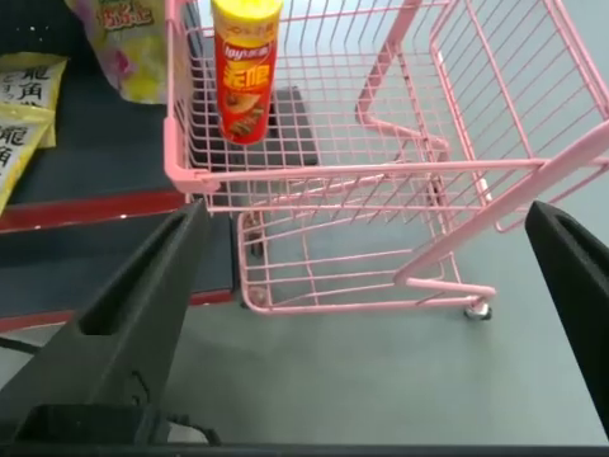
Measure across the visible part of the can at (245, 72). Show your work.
Physical size ≈ 6.4 cm
Edges: (216, 72), (274, 72)
Apparent size = 274 - 216 = 58 px
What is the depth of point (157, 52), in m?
0.636
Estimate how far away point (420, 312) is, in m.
1.097
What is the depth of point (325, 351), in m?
1.050
